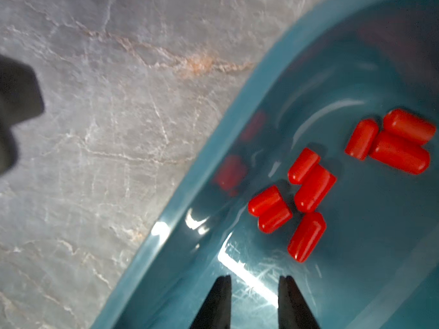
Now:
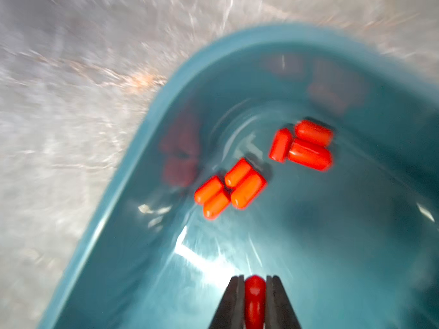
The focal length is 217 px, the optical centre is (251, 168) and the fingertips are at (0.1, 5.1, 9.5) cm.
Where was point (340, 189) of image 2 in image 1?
[433, 197]
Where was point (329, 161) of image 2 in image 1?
[426, 164]
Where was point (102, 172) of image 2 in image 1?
[146, 165]
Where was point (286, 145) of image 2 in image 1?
[370, 139]
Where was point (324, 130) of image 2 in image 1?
[422, 125]
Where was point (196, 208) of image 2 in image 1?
[248, 216]
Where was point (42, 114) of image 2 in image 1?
[85, 94]
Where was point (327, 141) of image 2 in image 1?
[425, 139]
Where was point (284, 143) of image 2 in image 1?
[368, 137]
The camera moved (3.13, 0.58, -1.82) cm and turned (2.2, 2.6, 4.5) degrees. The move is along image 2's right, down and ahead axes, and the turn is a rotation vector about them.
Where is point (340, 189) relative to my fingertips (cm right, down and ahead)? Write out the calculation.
Match in image 1: (433, 197)
Lens distortion: small
Corrected for the turn = (433, 197) rotated by (-2.2, -2.6, -4.5) degrees = (420, 191)
Parallax in x = 420 - 340 = 80 px
Pixels from centre = 420 - 251 = 169 px
Depth = (focal length * move right - pixels from centre * move ahead) / parallax = (217 * 3.13 - 169 * (-1.82)) / 80 = (679.21 - (-307.58)) / 80 = 986.79 / 80 = 12.3 cm
Right of the camera = (x - centre x) * depth / focal length = (340 - 251) * 12.3 / 217 = 5.0 cm
Down from the camera = (y - centre y) * depth / focal length = (189 - 168) * 12.3 / 217 = 1.2 cm
Offset = (right, down, depth) - fingertips = (5.0, 1.2, 12.3) - (0.1, 5.1, 9.5) = (4.9, -3.9, 2.8) cm
If I closed now, would that point be between the fingertips? no
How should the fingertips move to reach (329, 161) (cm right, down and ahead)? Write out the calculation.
Match in image 1: (426, 164)
Lens distortion: small
Corrected for the turn = (426, 164) rotated by (-2.2, -2.6, -4.5) degrees = (410, 159)
Parallax in x = 410 - 329 = 81 px
Pixels from centre = 410 - 251 = 159 px
Depth = (focal length * move right - pixels from centre * move ahead) / parallax = (217 * 3.13 - 159 * (-1.82)) / 81 = (679.21 - (-289.38)) / 81 = 968.59 / 81 = 12.0 cm
Right of the camera = (x - centre x) * depth / focal length = (329 - 251) * 12.0 / 217 = 4.3 cm
Down from the camera = (y - centre y) * depth / focal length = (161 - 168) * 12.0 / 217 = -0.4 cm
Offset = (right, down, depth) - fingertips = (4.3, -0.4, 12.0) - (0.1, 5.1, 9.5) = (4.2, -5.5, 2.5) cm
If I closed now, would that point be between the fingertips? no
